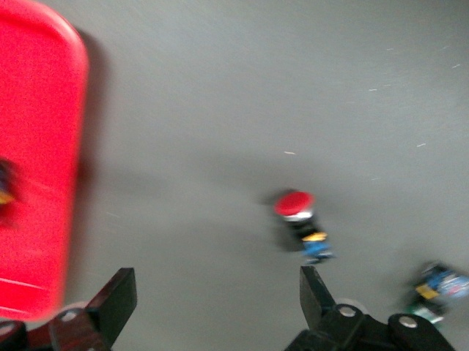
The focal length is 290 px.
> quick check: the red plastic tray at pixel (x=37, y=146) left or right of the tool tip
left
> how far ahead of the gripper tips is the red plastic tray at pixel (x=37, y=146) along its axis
13.6 cm
